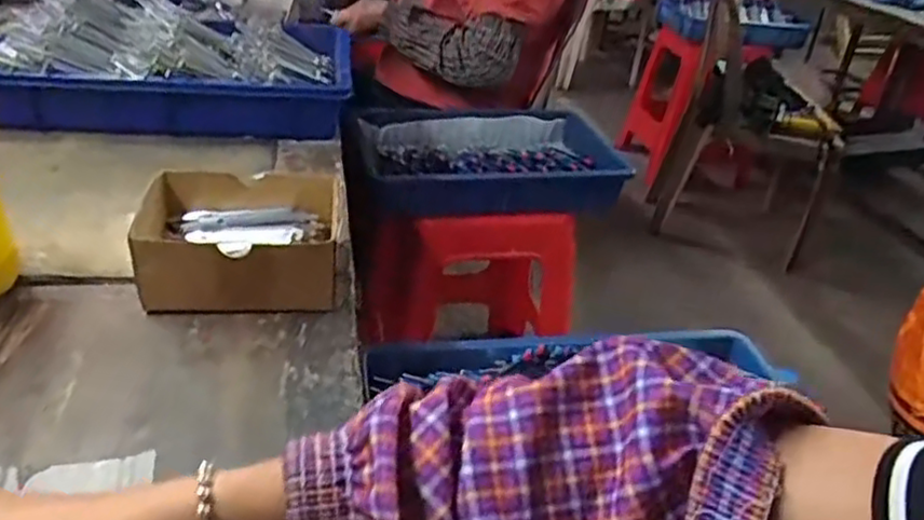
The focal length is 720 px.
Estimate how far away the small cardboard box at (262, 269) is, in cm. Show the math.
Opposite edges: (127, 241), (337, 242)
True size ≈ 18.5 cm
Size in pixels = sqrt((337 - 127)^2 + (242 - 241)^2) = 210 px
Depth = focal length * true size / size in pixels = 720 * 18.5 / 210 = 63.4 cm
